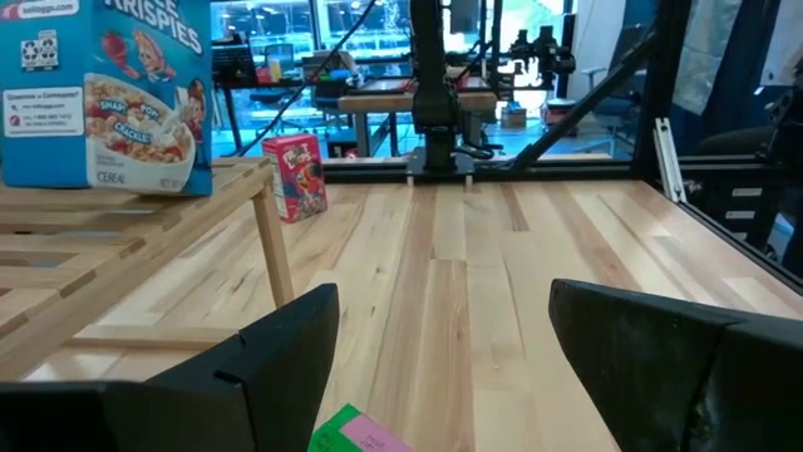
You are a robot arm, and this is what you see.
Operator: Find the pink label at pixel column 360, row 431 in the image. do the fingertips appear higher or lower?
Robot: higher
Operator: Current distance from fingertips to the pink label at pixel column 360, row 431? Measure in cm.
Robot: ~7.1 cm
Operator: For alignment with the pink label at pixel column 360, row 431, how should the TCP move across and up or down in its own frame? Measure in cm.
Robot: left by 2.6 cm, then down by 6.4 cm
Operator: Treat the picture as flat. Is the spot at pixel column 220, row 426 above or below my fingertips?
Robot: below
